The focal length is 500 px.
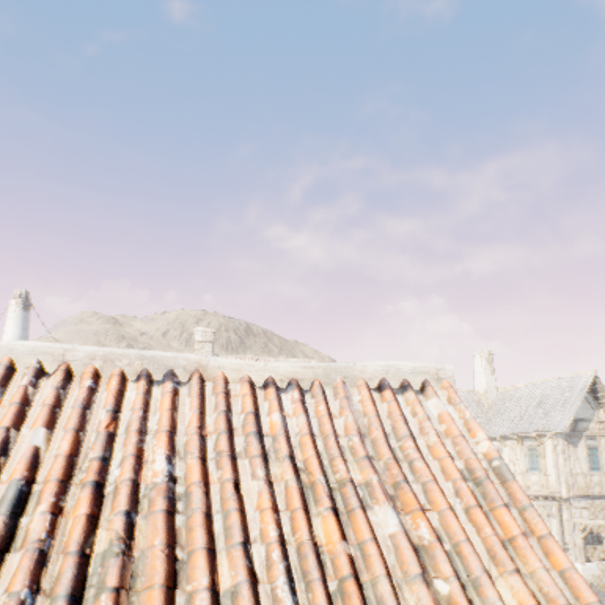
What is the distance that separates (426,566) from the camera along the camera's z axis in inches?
99.2

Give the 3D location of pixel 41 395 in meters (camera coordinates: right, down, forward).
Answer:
(-1.75, 0.65, 3.26)

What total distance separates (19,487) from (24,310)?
64.1 feet

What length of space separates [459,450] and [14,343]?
3232 mm

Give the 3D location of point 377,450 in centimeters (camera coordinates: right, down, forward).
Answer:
(50, 102, 329)

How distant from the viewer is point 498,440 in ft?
87.7

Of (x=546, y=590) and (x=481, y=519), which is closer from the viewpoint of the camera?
(x=546, y=590)

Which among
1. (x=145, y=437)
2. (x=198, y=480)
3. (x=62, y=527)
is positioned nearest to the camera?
(x=62, y=527)

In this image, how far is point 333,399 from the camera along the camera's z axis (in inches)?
149

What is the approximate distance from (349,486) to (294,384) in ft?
3.57

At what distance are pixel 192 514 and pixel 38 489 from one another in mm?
847

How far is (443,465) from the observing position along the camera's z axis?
3226 mm

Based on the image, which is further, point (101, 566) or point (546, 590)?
point (546, 590)

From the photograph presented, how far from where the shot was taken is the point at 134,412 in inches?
126

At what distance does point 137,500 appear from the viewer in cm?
260

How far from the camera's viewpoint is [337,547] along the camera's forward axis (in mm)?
2479

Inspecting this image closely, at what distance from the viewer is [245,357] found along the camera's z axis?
34.9 m

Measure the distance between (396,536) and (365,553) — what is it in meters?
0.22

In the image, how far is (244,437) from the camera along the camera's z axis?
126 inches

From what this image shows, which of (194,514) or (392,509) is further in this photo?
(392,509)

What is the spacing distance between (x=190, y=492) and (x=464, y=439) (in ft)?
6.36

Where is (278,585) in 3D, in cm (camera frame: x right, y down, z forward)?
(-11, 136, 223)

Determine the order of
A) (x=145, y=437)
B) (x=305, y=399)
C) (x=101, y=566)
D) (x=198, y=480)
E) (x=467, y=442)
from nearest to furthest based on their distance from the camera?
(x=101, y=566)
(x=198, y=480)
(x=145, y=437)
(x=467, y=442)
(x=305, y=399)
